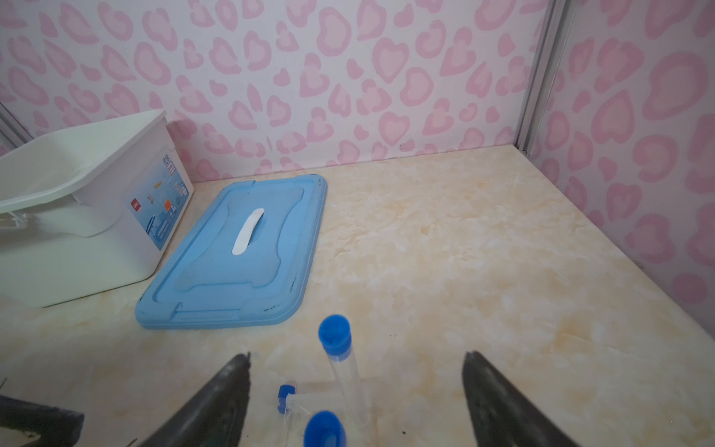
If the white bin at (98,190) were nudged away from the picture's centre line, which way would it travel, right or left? left
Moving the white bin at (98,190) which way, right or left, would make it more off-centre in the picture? left
